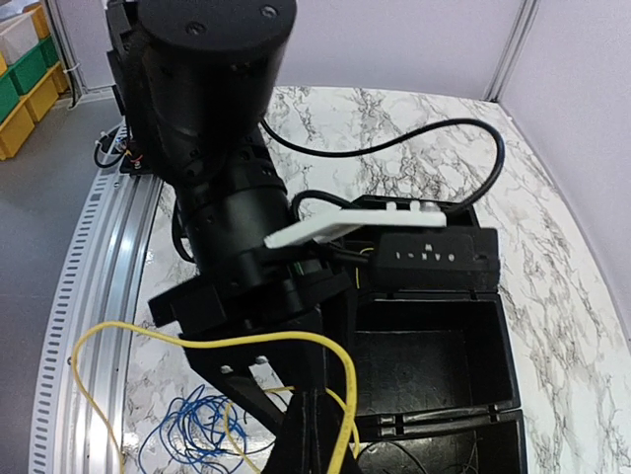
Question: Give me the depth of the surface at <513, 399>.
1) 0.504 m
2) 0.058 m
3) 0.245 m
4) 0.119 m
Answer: 3)

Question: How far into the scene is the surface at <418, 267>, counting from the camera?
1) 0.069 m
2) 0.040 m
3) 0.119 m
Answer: 3)

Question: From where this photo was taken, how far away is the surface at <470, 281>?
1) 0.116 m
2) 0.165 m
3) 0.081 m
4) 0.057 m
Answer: 1)

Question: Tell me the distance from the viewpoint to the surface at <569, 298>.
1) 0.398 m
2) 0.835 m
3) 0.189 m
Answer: 1)

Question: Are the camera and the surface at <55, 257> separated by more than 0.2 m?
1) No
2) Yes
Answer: 2)

